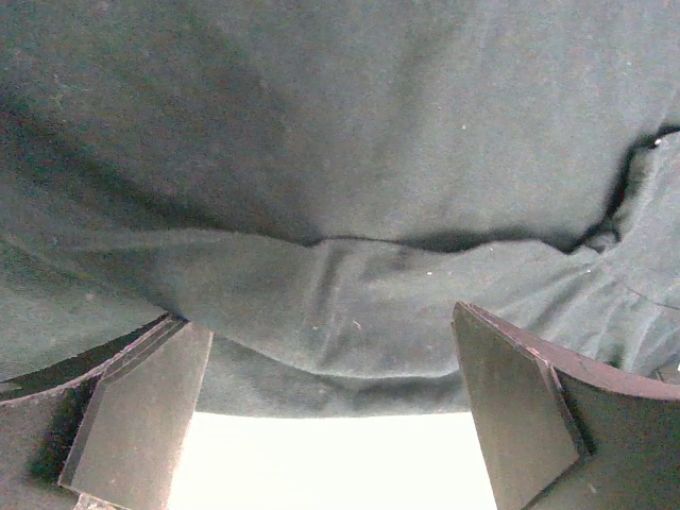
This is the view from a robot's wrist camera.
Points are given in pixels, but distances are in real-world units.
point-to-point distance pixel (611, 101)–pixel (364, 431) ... 9 inches
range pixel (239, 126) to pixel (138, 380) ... 3 inches
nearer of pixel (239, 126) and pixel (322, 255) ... pixel (239, 126)
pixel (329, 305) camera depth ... 8 inches
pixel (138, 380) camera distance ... 4 inches
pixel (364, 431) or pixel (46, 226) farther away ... pixel (364, 431)
